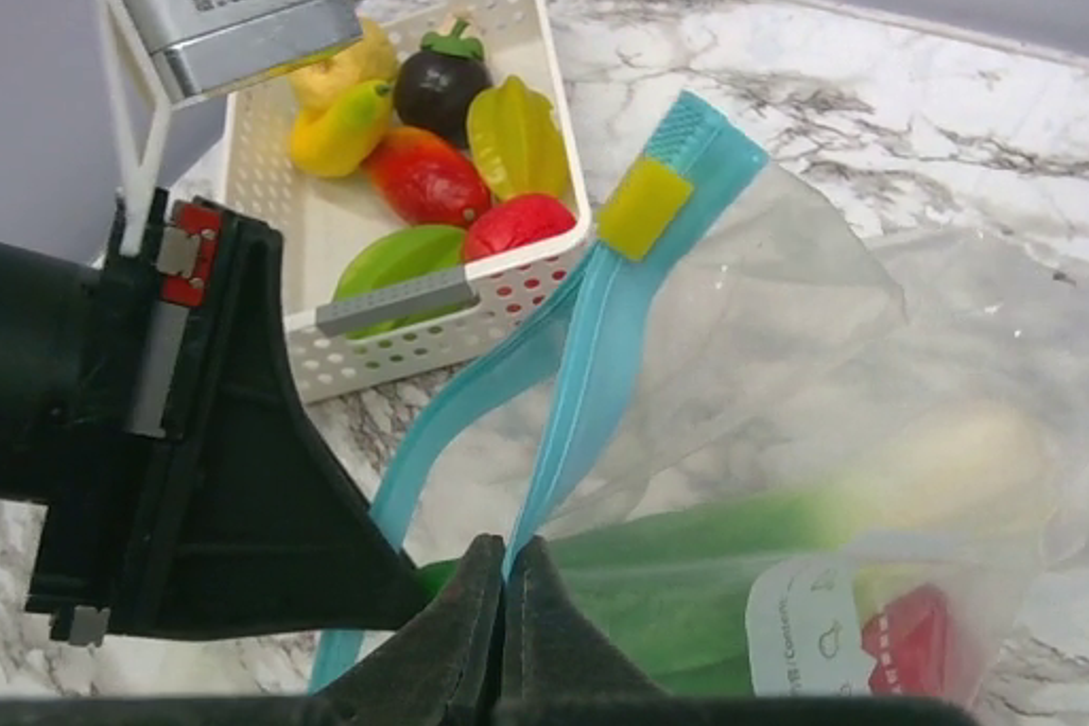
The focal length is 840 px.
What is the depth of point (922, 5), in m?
0.516
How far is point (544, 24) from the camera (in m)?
0.478
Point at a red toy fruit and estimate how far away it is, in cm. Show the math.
Location: (525, 219)
Edge pixels: (466, 238), (563, 207)
Span in pixels = sqrt((563 - 466)^2 + (238 - 207)^2) = 102 px
True span: about 5.3 cm
Distance from the camera = focal length * true span / span in pixels = 840 * 5.3 / 102 = 43.6 cm
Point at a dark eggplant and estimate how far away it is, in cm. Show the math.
Location: (444, 75)
Edge pixels: (423, 127), (463, 37)
Span in pixels = sqrt((463 - 423)^2 + (127 - 37)^2) = 98 px
True span: about 6.3 cm
Distance from the camera = focal length * true span / span in pixels = 840 * 6.3 / 98 = 54.0 cm
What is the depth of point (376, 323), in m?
0.420
